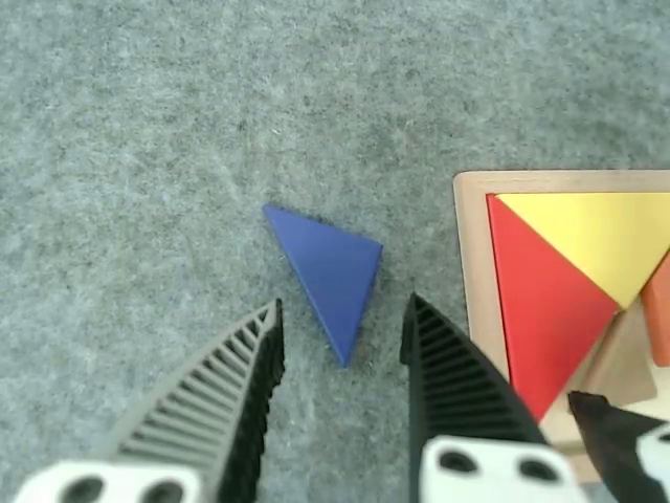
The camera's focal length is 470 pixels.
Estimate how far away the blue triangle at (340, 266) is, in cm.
18.0
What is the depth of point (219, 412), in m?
0.088
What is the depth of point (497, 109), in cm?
21.3
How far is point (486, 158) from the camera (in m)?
0.207
